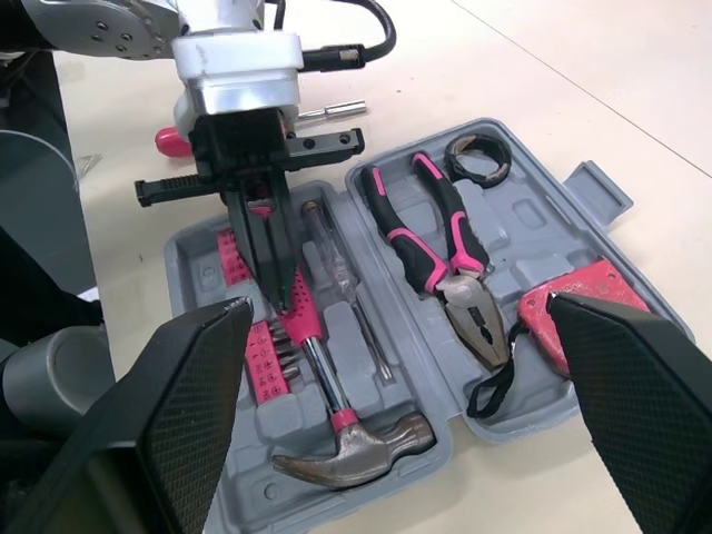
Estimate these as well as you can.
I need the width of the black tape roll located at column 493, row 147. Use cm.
4.3 cm
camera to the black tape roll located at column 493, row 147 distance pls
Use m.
0.308 m
